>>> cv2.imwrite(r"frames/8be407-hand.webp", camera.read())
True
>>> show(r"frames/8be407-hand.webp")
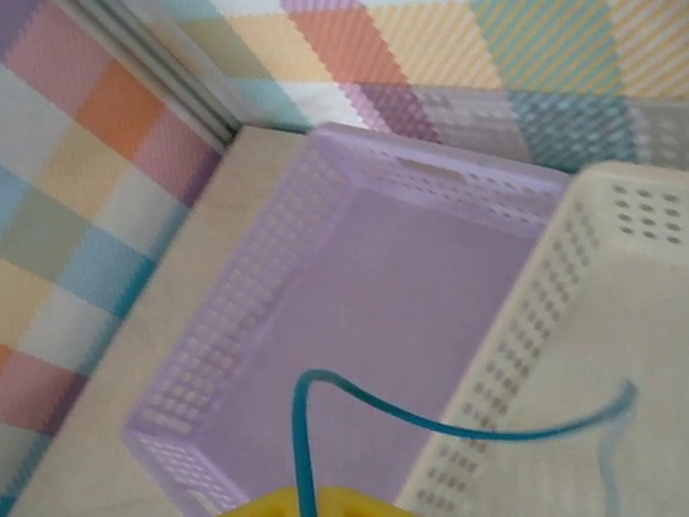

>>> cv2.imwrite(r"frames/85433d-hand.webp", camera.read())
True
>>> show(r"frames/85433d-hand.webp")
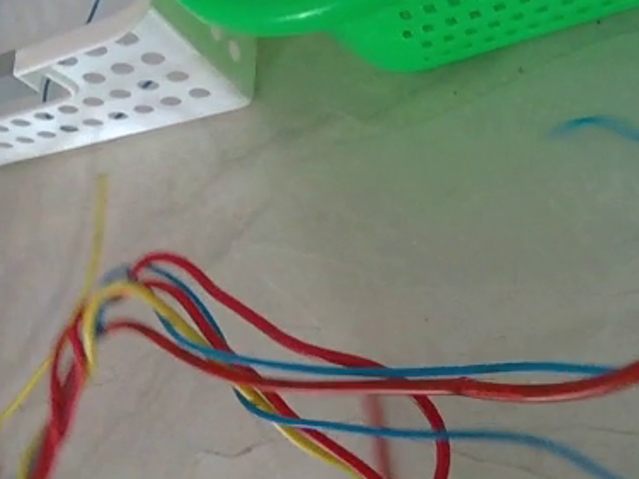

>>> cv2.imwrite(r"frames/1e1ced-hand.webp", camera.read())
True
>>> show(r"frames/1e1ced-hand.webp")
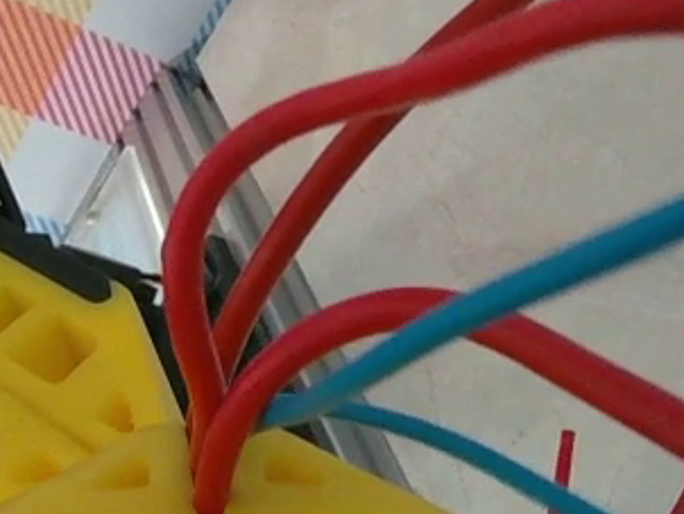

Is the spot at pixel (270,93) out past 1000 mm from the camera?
No.
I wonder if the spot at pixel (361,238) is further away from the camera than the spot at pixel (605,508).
Yes.
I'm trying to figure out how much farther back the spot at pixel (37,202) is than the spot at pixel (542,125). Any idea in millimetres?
360 mm.
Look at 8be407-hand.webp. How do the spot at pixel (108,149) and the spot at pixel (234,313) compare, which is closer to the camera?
The spot at pixel (234,313).
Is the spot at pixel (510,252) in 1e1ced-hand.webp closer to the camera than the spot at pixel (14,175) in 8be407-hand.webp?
Yes.
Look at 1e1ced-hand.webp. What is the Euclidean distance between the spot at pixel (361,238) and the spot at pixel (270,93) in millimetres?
149 mm.
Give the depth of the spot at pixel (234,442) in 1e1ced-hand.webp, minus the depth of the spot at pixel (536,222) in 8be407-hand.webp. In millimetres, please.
-377 mm.
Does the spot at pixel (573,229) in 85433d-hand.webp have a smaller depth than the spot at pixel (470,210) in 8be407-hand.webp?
Yes.
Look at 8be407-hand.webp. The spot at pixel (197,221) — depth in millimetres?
713 mm.
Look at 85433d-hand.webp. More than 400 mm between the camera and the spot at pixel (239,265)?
No.
